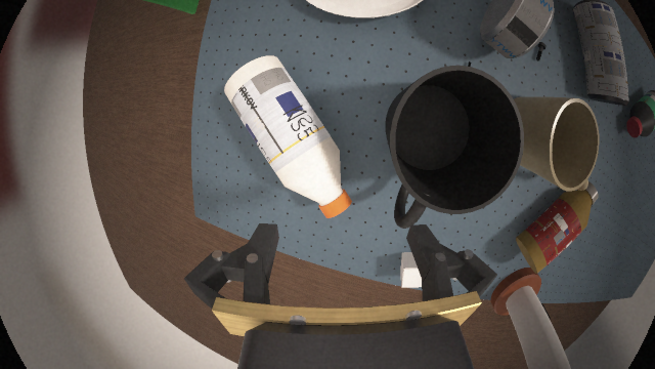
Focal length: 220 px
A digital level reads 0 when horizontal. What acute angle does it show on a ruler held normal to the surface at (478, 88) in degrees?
0°.
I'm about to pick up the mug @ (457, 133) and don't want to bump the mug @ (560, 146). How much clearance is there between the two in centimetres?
3.7 cm.
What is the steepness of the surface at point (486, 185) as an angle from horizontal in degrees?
90°.
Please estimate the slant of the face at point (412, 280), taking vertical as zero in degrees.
90°.
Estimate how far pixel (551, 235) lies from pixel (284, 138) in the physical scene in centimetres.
30.0 cm.
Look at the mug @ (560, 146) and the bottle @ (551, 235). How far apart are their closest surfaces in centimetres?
2.6 cm.
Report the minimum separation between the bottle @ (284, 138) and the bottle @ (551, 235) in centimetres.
21.1 cm.
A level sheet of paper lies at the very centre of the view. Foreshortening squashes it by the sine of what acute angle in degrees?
66°.
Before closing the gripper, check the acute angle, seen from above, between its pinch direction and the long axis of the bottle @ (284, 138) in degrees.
55°.
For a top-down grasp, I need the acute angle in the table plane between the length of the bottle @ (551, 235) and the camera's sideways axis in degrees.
45°.
